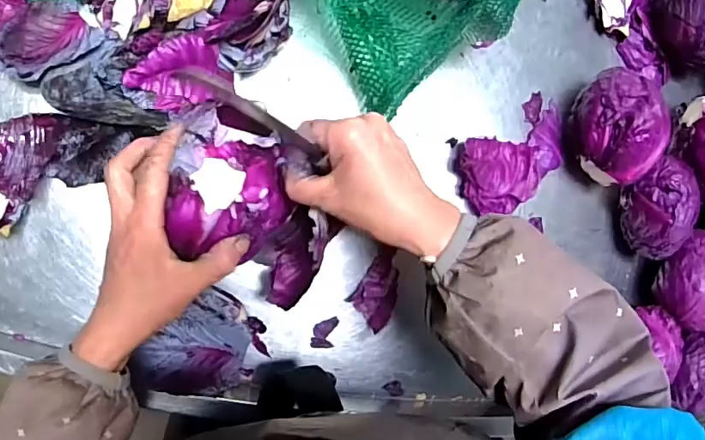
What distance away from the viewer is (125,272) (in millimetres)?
313

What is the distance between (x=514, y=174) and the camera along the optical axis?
1.573ft

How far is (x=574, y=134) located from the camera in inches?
18.79

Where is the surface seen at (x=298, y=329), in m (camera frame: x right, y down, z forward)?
(-0.043, 0.094, 0.450)

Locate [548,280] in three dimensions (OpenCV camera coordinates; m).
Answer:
(0.118, 0.037, 0.294)

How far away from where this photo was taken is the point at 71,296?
1.322 ft

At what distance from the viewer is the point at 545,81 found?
503 millimetres

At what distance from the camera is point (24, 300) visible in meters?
0.391

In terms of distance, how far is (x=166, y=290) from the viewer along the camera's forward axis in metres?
0.317

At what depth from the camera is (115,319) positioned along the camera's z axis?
30.8 cm

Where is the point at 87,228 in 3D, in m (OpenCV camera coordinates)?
(-0.220, 0.010, 0.403)

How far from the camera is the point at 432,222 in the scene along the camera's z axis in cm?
32.6
